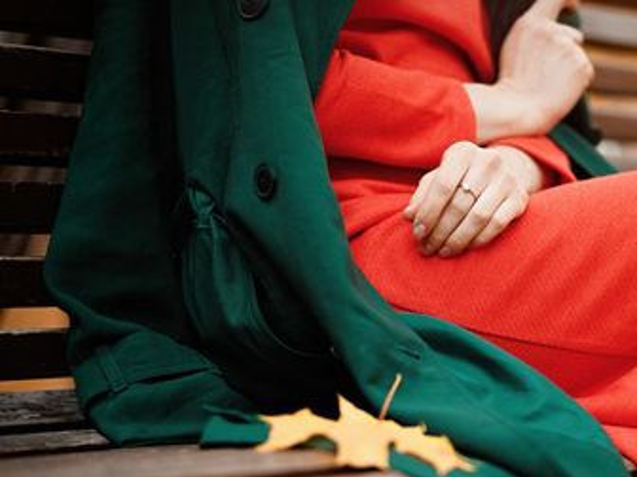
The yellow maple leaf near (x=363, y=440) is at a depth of one hundred nine centimetres.
